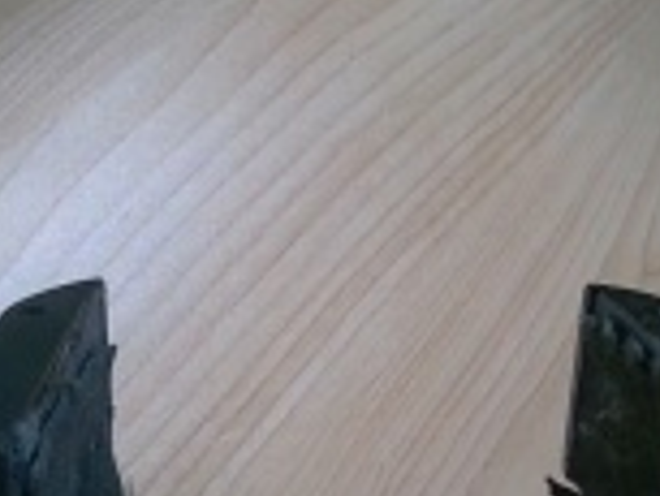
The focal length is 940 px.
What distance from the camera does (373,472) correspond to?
0.638 ft

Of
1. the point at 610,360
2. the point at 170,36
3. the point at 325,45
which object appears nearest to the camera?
the point at 610,360

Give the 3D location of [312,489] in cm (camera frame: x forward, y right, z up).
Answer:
(18.6, -0.4, -4.9)

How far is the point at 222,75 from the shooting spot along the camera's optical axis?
0.228 metres

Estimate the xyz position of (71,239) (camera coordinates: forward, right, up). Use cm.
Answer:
(18.9, -5.3, 0.2)

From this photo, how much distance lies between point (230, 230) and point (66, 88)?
4.8cm

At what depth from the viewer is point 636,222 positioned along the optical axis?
270 mm

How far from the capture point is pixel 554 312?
9.44 inches

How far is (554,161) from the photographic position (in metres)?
0.267

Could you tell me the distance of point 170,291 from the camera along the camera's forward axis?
0.634ft

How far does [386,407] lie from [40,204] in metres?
0.085

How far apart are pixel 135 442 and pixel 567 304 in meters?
0.121

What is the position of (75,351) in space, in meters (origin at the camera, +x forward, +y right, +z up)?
(0.090, -0.025, -0.010)

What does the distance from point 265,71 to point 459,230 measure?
0.204ft

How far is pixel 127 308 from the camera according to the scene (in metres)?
0.187

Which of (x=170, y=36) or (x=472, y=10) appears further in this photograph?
(x=472, y=10)

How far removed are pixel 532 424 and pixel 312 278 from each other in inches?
2.44

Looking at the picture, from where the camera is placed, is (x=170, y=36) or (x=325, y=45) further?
(x=325, y=45)

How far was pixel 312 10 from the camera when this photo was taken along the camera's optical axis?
0.252 m

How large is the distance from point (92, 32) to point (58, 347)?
0.479 feet

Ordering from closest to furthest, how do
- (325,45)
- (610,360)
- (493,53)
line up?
(610,360) < (325,45) < (493,53)

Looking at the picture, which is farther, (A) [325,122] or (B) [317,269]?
(A) [325,122]

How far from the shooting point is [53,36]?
211mm
